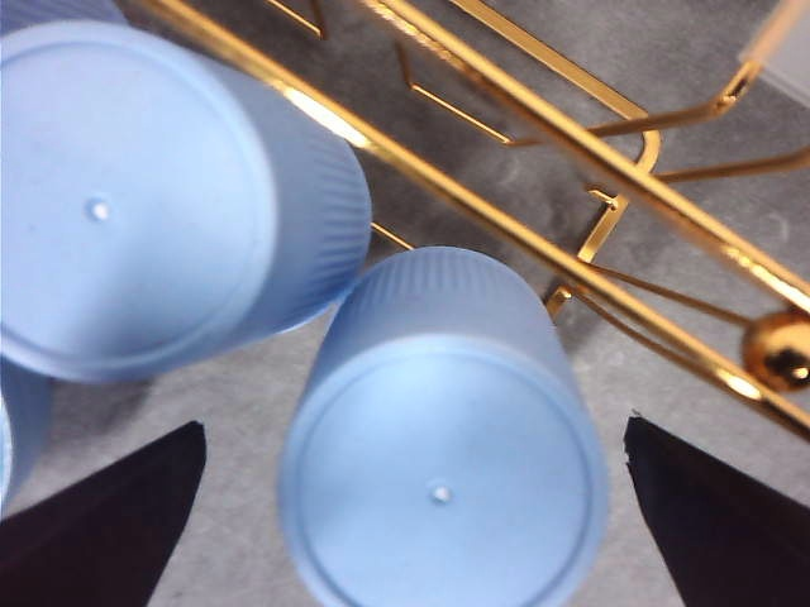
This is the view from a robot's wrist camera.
Measure how far the blue cup at [443, 483] is from the gripper's fingertips. (Unit: centimeters) Digits only.
Answer:
2.8
